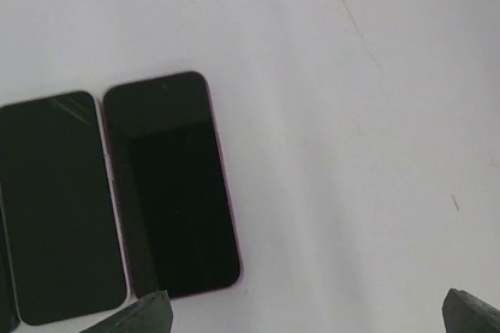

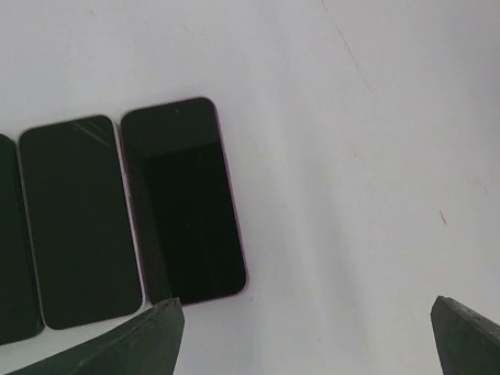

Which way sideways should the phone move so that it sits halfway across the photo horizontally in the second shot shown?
Right
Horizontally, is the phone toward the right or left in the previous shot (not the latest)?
Left
